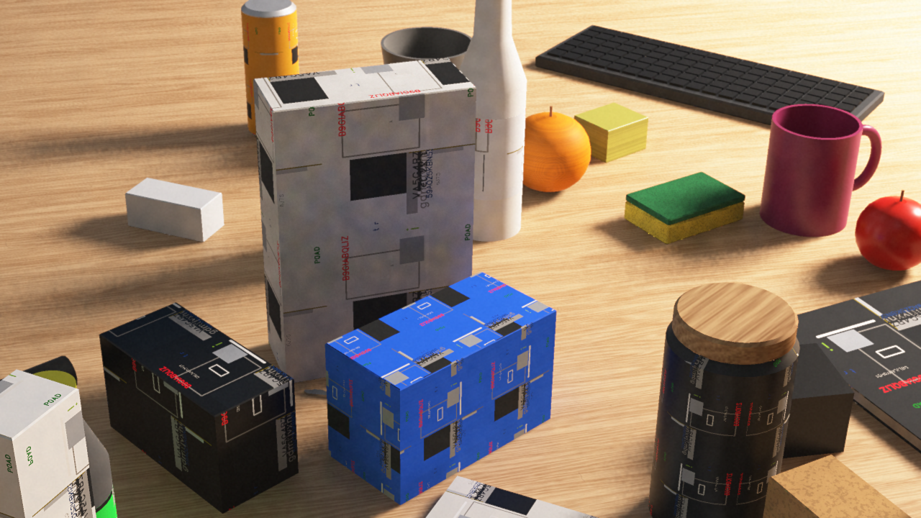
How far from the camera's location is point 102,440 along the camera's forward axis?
97.3cm

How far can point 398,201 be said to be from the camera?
39.20 inches

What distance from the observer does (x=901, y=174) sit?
4.489 feet

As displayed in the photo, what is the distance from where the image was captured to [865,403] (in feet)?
3.346

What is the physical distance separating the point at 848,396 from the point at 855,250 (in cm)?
30.9

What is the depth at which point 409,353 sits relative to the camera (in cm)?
90.9

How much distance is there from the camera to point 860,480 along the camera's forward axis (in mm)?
841

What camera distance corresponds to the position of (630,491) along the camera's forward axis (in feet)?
3.066

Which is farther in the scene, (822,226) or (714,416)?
(822,226)

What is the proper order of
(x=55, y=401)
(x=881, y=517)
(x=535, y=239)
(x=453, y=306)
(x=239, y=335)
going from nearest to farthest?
1. (x=55, y=401)
2. (x=881, y=517)
3. (x=453, y=306)
4. (x=239, y=335)
5. (x=535, y=239)

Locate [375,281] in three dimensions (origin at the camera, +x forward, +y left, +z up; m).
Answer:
(1.020, 0.061, -0.016)

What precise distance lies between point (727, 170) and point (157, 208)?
1.772 feet

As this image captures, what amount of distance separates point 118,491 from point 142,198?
0.368 meters

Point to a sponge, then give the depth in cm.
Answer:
[684,207], 124.2 cm

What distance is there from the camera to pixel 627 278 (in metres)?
1.183

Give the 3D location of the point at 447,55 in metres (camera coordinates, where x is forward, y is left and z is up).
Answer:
(1.413, 0.013, 0.203)

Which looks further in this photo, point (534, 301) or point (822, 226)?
point (822, 226)

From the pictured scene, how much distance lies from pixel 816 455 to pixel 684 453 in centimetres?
16.3
